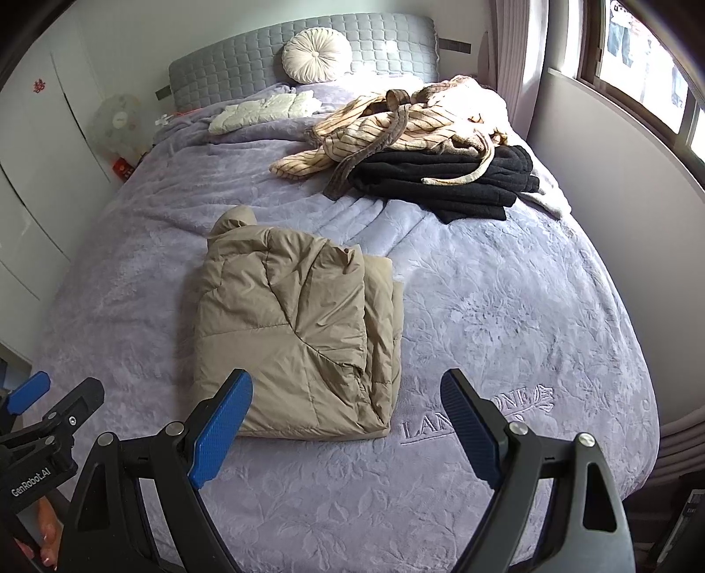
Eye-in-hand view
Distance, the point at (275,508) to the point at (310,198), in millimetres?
582 millimeters
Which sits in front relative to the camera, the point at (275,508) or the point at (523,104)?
the point at (275,508)
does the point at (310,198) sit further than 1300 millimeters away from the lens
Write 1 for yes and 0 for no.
0
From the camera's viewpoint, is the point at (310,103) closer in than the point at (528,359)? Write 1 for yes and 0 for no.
0
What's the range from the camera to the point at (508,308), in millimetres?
359 millimeters
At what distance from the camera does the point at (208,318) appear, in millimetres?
326 millimeters
